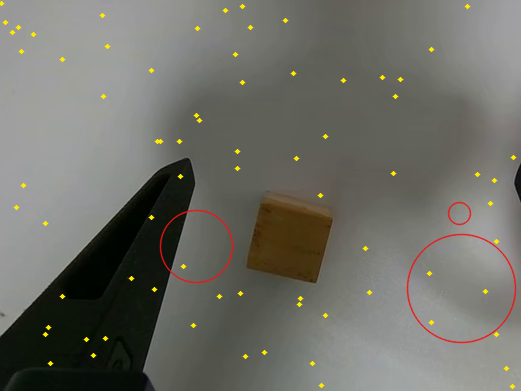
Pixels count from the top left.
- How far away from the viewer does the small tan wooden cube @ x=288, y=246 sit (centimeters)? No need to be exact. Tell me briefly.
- Depth: 14 centimetres.
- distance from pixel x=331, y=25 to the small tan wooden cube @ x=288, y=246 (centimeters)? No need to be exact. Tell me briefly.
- About 9 centimetres.
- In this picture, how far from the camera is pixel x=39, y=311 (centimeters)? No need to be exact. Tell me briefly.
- Looks like 7 centimetres.
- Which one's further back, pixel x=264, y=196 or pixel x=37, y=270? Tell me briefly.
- Pixel x=37, y=270 is further.
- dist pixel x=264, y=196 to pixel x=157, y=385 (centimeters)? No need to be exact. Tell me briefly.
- Somewhere around 9 centimetres.
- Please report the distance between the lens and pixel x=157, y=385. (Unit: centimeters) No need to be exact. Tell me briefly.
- Approximately 18 centimetres.
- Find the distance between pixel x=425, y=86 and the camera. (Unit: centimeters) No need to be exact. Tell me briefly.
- About 16 centimetres.
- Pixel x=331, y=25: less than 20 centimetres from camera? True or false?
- True.
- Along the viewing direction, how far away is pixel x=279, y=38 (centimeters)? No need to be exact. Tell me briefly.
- 16 centimetres.
